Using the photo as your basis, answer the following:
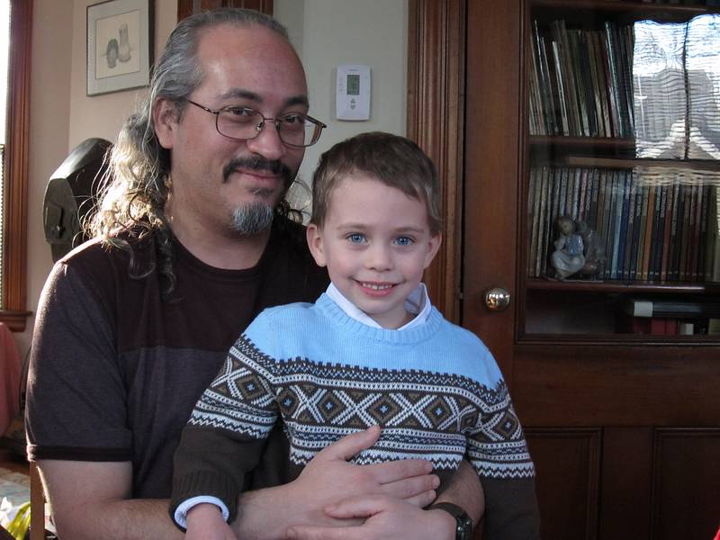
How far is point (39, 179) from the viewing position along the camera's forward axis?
4.68m

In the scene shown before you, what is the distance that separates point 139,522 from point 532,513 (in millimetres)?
602

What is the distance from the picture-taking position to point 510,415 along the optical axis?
4.34 feet

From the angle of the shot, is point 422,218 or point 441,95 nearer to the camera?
point 422,218

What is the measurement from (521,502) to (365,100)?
4.92 ft

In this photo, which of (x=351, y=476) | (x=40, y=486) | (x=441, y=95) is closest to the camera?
(x=351, y=476)

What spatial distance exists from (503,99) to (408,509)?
5.02 feet

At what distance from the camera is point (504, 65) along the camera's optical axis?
2424 millimetres

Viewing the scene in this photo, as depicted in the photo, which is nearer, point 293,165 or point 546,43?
point 293,165

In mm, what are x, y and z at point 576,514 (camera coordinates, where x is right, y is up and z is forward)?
(626, -706, 2451)

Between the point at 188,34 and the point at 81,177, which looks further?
the point at 81,177

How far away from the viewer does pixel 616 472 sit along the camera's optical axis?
2.45 meters

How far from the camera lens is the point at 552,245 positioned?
2463 millimetres

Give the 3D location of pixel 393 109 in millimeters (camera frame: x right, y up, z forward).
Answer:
(101, 481, 2537)

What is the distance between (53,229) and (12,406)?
4.12 ft

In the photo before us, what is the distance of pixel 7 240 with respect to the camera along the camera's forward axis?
4652mm

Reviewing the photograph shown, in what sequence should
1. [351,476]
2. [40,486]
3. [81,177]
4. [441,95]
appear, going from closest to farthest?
1. [351,476]
2. [40,486]
3. [441,95]
4. [81,177]

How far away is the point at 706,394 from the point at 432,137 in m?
1.09

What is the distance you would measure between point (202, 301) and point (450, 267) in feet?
3.67

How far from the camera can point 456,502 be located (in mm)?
1274

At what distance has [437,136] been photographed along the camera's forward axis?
2.43m

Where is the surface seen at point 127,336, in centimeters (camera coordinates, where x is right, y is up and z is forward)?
(-37, -11, 136)

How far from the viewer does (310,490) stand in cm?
119
